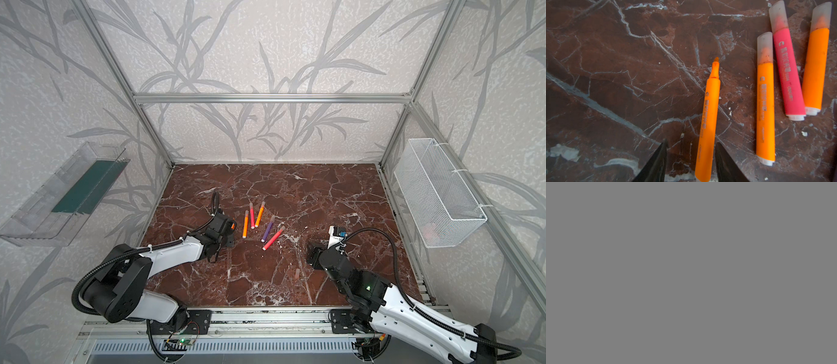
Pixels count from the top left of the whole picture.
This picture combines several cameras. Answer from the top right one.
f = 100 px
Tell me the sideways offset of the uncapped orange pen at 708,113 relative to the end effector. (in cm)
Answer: right 1.9
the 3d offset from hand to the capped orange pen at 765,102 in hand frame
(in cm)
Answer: right 7.9, then up 2.9, then forward 2.8
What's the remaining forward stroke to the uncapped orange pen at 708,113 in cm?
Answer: 2.2
